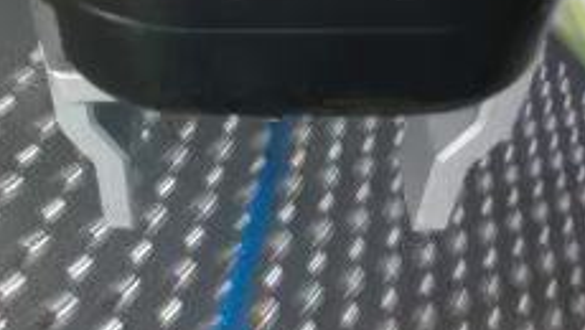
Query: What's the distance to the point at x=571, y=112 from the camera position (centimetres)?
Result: 41.7 cm
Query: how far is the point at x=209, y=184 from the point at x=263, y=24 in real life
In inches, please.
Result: 6.9 in
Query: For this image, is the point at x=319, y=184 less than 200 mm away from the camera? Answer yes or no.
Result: no
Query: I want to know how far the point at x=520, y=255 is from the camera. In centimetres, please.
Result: 31.6 cm
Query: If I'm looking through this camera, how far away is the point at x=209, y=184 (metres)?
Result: 0.254 m
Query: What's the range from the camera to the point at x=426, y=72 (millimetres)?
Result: 90 mm
